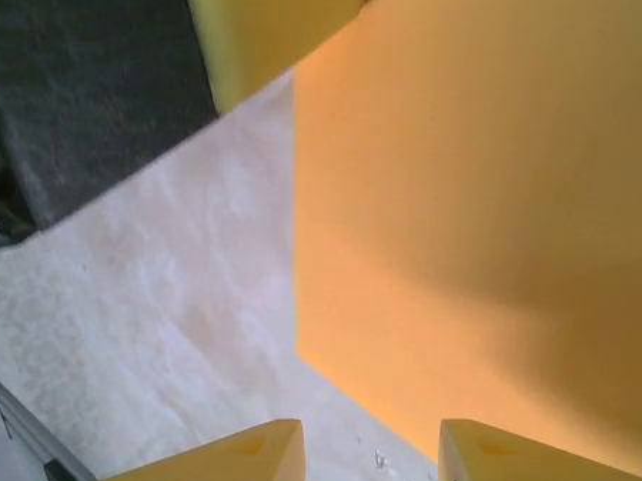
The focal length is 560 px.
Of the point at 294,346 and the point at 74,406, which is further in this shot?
the point at 74,406

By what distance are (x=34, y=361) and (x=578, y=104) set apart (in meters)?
0.45

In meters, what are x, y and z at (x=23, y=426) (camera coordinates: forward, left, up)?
(0.571, 0.288, -0.180)

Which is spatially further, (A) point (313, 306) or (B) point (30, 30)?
(A) point (313, 306)

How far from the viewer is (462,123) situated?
0.318ft

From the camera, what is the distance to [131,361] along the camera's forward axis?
0.27 metres

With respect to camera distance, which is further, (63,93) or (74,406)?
(74,406)

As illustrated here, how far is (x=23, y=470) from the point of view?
656 millimetres

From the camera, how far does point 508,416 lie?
0.11 meters

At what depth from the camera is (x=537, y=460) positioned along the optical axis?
2.83 inches

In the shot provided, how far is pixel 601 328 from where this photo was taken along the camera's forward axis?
8.9cm

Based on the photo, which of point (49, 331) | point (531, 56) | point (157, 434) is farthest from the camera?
point (49, 331)

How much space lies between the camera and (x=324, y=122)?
0.403ft

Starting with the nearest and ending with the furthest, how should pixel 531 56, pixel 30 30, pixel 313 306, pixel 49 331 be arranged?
1. pixel 30 30
2. pixel 531 56
3. pixel 313 306
4. pixel 49 331

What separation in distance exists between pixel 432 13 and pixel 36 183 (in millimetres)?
67

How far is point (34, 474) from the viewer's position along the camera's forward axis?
0.60 m

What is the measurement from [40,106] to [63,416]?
41.5 cm

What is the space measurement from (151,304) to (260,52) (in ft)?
0.56

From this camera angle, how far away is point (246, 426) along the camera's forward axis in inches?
7.98

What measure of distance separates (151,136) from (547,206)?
0.201ft

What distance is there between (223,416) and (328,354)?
3.31 inches

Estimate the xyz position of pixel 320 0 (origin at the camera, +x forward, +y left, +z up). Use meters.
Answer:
(0.092, 0.000, 0.039)

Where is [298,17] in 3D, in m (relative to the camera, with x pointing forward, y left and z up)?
(0.087, 0.003, 0.034)
